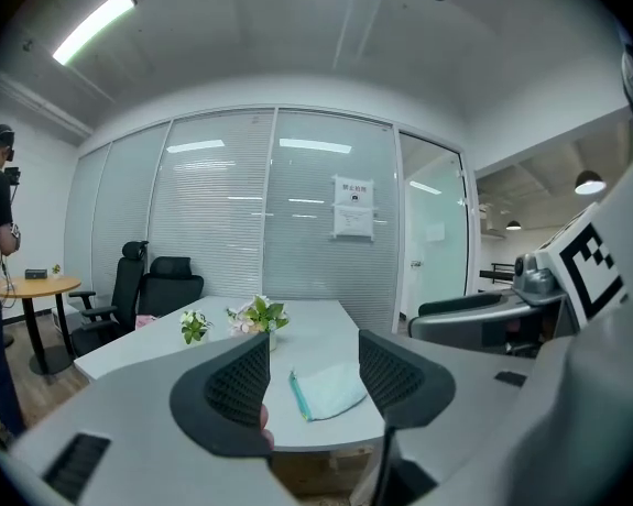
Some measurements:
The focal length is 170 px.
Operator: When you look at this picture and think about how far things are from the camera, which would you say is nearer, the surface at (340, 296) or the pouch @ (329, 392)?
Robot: pouch @ (329, 392)
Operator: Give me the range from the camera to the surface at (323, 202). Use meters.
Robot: 1.245
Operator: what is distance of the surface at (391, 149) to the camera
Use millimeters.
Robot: 1311
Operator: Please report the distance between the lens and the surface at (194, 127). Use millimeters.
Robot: 1115
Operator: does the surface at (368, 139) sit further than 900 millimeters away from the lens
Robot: Yes.
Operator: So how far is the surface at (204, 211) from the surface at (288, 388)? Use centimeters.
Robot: 130.6
